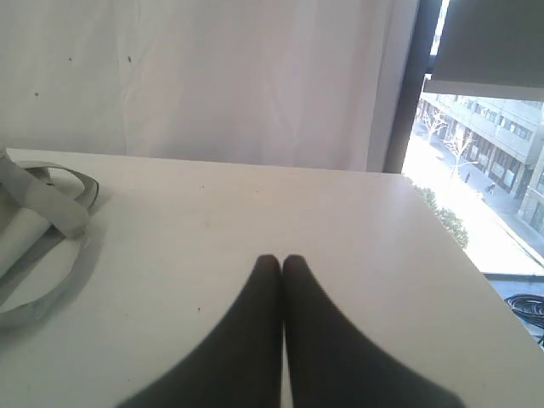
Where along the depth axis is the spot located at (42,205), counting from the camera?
46.4 cm.
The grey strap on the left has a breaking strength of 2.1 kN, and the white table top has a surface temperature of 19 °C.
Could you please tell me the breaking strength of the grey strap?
The grey strap has a breaking strength of 2.1 kN.
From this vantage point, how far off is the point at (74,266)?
44.5 cm.
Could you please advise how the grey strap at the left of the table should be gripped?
Pinch it gently by its edge.
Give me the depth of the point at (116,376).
33.2 cm.
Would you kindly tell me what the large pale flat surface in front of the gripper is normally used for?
It is a table, normally used for placing and working on things.
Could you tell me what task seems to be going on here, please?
Possibly reaching over a table; it's unclear.
